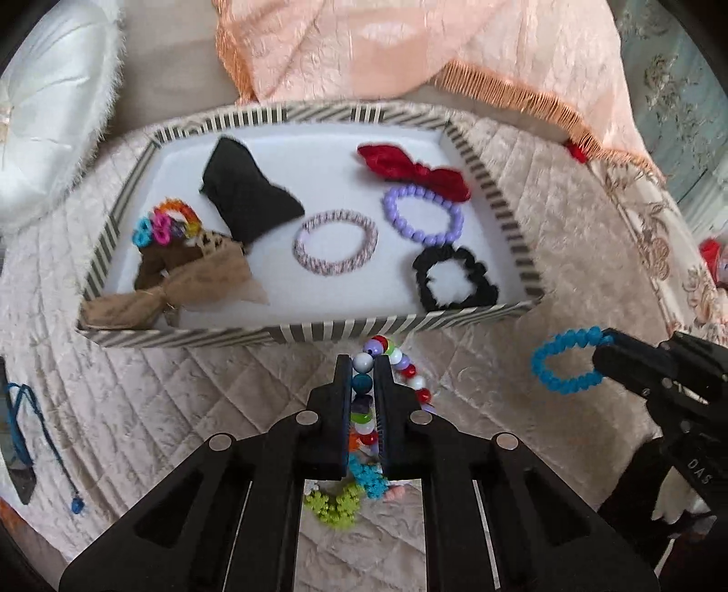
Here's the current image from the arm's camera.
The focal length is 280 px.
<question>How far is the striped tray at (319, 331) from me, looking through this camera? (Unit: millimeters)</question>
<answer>It's 148 millimeters away.</answer>
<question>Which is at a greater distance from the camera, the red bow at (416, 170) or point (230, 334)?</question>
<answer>The red bow at (416, 170), by depth.</answer>
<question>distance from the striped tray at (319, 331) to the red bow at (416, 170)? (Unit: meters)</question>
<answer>Somewhere around 0.161 meters.</answer>
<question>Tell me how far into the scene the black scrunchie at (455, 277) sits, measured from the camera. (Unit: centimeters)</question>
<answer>Maybe 20.4 centimeters.</answer>
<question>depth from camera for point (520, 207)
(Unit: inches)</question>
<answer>Roughly 10.4 inches from the viewpoint.</answer>
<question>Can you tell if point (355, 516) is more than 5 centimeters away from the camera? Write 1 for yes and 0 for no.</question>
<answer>1</answer>
